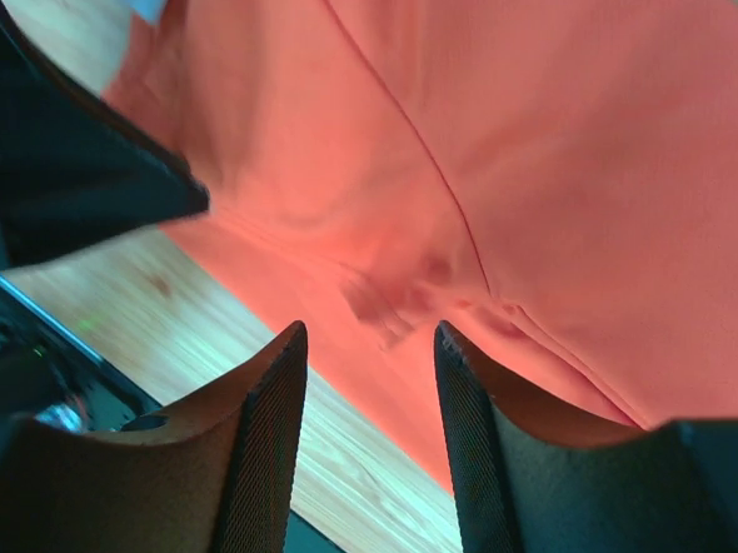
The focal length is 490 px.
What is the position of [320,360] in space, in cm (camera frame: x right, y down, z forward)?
(-2.5, 4.3, 25.0)

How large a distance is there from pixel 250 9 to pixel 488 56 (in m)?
0.089

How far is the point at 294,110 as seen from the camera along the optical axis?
0.185 metres

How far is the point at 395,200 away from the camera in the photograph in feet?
0.601

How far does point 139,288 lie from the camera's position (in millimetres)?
320

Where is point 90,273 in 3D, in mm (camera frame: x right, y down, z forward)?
(-197, -2, 342)

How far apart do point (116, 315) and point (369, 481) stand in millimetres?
213

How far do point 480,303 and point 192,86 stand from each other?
156 mm

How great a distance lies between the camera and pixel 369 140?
0.578ft

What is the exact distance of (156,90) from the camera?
234mm

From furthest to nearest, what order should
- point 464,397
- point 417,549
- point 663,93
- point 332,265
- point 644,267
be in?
1. point 417,549
2. point 332,265
3. point 644,267
4. point 663,93
5. point 464,397

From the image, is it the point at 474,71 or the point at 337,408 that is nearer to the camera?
the point at 474,71

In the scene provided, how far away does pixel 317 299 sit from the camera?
0.242m

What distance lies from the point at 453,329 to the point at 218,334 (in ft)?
0.664

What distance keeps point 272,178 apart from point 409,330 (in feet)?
0.290

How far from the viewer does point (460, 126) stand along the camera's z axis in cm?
16.0

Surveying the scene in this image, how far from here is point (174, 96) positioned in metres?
0.224

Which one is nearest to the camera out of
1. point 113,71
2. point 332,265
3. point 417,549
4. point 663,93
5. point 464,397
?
point 464,397

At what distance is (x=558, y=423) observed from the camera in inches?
2.90

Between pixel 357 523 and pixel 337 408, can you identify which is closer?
pixel 337 408

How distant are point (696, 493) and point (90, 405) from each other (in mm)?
468

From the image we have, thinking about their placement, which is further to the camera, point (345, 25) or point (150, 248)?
point (150, 248)

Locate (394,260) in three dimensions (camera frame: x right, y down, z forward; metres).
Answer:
(0.011, -0.006, 0.199)
